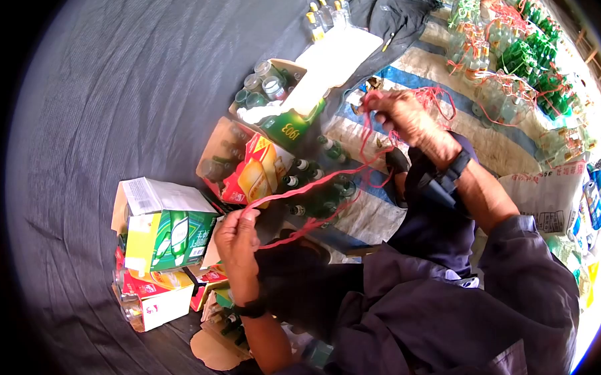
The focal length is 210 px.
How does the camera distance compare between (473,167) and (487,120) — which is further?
(487,120)

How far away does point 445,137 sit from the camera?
0.251 meters

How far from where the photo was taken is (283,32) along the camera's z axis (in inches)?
32.02

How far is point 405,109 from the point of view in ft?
0.872

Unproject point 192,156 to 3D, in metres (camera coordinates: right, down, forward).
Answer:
(-0.476, -0.135, 0.807)

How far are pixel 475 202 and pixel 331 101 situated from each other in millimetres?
815

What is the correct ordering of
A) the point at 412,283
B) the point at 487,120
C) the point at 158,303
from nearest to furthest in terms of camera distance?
1. the point at 412,283
2. the point at 158,303
3. the point at 487,120

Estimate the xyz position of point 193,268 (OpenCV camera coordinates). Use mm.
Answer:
(-470, 349, 755)

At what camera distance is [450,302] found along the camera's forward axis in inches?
8.03

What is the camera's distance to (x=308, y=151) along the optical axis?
0.950 meters

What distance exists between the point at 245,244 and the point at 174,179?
0.665 metres

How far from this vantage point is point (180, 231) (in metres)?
0.618

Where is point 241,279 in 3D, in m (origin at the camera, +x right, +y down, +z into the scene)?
(-0.093, 0.141, 0.284)

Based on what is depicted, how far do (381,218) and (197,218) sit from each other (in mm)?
709

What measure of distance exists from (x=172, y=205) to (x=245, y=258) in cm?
44.4

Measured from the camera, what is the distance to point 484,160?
0.628 meters

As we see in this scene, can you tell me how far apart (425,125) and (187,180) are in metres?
0.924

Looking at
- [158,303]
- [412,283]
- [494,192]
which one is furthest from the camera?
[158,303]

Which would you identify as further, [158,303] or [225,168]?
[225,168]

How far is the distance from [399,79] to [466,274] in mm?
899

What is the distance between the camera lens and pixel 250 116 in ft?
2.303

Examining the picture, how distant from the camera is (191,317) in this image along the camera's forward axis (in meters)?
0.699

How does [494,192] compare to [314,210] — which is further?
[314,210]
